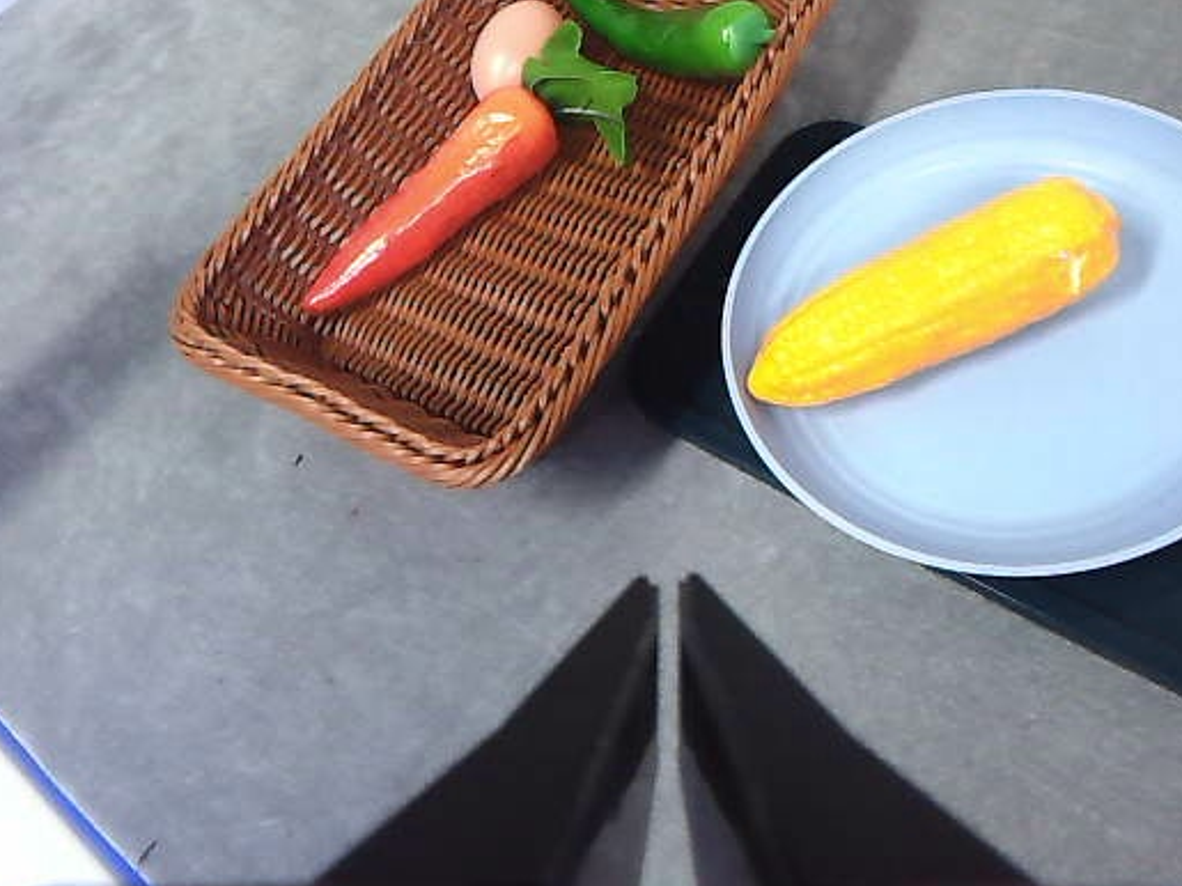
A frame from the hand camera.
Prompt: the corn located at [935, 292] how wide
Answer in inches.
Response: My estimate is 1.7 inches.

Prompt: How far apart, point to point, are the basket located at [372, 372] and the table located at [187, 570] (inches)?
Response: That's roughly 4.4 inches.

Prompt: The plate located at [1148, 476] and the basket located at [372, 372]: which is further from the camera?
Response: The farther one is the basket.

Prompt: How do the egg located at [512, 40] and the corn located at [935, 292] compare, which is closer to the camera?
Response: The corn is in front.

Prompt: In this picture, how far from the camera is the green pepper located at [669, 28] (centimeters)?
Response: I'd estimate 46.4 centimeters.

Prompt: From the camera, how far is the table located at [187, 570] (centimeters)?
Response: Approximately 44.1 centimeters.

